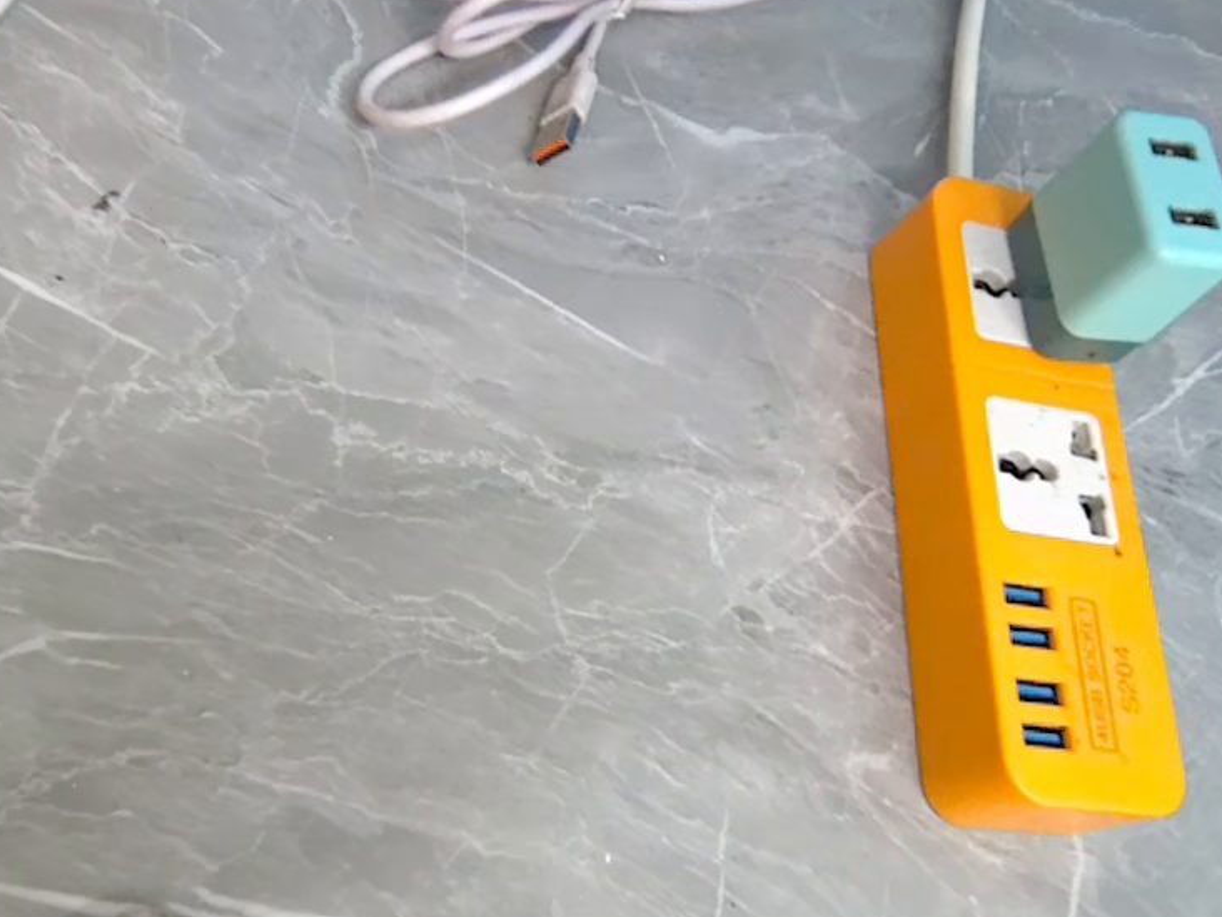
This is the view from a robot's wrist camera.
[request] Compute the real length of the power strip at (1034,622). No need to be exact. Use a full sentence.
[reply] Judging from the image, the power strip at (1034,622) is about 16 centimetres long.
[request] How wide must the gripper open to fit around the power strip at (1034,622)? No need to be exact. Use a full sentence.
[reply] The width across the power strip at (1034,622) works out to 6 centimetres.
